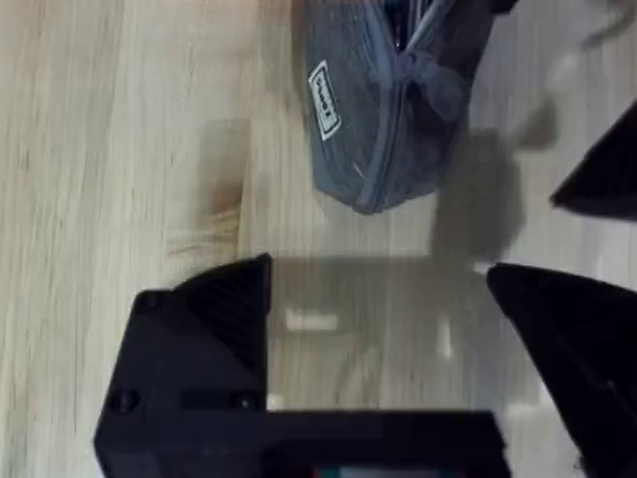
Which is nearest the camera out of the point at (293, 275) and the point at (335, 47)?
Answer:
The point at (335, 47)
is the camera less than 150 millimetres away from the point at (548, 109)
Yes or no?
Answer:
No
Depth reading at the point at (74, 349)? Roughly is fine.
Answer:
290 millimetres
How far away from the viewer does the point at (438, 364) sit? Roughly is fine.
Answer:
287 millimetres
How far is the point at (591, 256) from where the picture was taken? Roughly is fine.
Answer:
294 millimetres
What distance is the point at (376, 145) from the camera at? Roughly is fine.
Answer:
228 millimetres
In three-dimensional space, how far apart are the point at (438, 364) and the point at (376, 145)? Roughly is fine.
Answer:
137 millimetres
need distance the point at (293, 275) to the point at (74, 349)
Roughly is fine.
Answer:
145 millimetres
